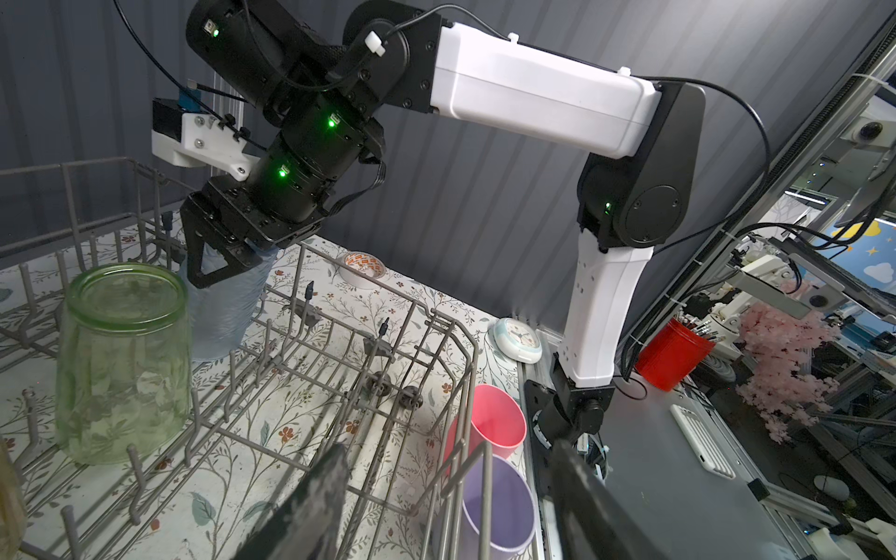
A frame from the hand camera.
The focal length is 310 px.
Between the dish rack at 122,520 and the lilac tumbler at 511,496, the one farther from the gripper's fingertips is the dish rack.
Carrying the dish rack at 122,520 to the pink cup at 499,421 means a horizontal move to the right in the frame.
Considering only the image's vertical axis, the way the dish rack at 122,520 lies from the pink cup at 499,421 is down.
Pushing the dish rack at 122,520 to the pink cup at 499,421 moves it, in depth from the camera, farther
